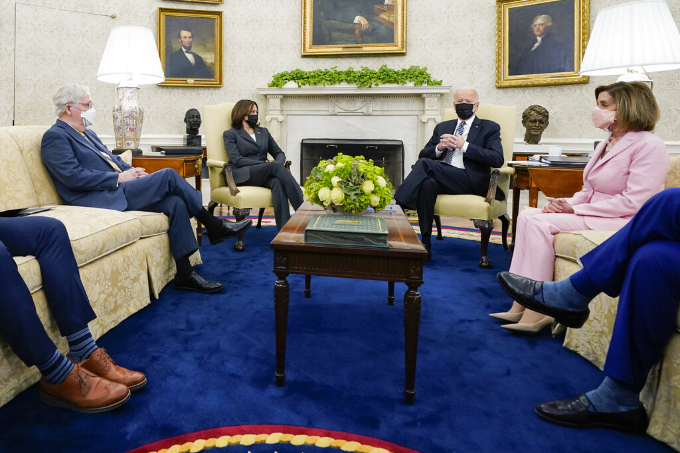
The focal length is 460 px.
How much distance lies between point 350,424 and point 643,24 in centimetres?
272

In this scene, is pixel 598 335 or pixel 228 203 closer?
pixel 598 335

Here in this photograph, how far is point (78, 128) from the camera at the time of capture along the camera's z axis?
2.63 m

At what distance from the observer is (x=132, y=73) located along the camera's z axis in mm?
3549

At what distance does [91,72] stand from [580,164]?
584 centimetres

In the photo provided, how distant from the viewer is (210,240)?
2984 millimetres

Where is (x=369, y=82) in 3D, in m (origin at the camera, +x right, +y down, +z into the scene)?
(0.36, -1.77, 5.68)

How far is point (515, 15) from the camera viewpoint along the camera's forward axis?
539 centimetres

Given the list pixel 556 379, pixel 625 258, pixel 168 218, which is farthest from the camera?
pixel 168 218

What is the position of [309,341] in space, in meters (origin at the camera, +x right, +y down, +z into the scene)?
(-0.14, 0.50, 2.03)

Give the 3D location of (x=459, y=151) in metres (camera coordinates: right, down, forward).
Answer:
(0.93, -0.59, 3.61)

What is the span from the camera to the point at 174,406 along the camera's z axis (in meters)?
1.50

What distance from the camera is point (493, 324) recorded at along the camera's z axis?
2.26 metres

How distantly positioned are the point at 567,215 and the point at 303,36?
4.66m

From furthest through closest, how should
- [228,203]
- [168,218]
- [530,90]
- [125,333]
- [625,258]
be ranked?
1. [530,90]
2. [228,203]
3. [168,218]
4. [125,333]
5. [625,258]

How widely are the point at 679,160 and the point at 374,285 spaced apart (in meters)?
1.67

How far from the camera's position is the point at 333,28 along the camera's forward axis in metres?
5.89

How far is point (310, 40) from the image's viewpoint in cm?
593

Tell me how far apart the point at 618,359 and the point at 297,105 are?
526 cm

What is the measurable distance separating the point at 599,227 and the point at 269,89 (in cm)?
467

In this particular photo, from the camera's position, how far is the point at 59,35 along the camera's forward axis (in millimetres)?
5840

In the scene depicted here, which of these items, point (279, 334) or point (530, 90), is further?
point (530, 90)

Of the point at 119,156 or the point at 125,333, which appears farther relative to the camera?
the point at 119,156
